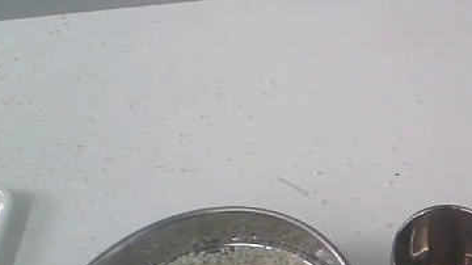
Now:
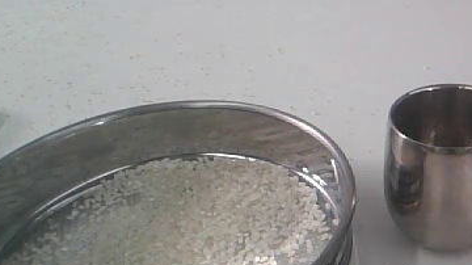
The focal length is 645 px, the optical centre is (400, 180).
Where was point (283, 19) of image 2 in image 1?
[270, 34]
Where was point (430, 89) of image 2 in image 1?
[426, 215]
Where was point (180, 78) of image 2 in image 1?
[183, 132]
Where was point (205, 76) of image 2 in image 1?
[206, 128]
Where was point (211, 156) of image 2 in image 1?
[232, 247]
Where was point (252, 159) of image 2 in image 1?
[269, 247]
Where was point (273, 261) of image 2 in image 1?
out of view
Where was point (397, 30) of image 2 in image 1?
[385, 46]
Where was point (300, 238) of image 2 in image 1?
out of view
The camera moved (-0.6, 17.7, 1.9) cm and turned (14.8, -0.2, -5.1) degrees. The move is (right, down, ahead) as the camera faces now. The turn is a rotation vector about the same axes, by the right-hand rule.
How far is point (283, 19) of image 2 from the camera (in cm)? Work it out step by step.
Match in image 1: (270, 34)
Lens distortion: small
With the camera's turn undone = (270, 34) rotated by (-14.8, 0.2, 5.1) degrees = (282, 192)
Parallax in y = 192 − 19 = 173 px
Pixels from centre = 192 − 180 = 12 px
Depth = (focal length × move down − pixels from centre × move ahead) ÷ parallax = (645 × 17.7 − 12 × 1.9) ÷ 173 = (11416.5 − 22.8) ÷ 173 = 11393.7 ÷ 173 = 65.9 cm
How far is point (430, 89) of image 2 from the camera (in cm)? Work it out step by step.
Match in image 1: (426, 215)
Lens distortion: small
With the camera's turn undone = (426, 215) rotated by (-14.8, 0.2, 5.1) degrees = (419, 391)
Parallax in y = 391 − 89 = 302 px
Pixels from centre = 391 − 180 = 211 px
Depth = (focal length × move down − pixels from centre × move ahead) ÷ parallax = (645 × 17.7 − 211 × 1.9) ÷ 302 = (11416.5 − 400.9) ÷ 302 = 11015.6 ÷ 302 = 36.5 cm
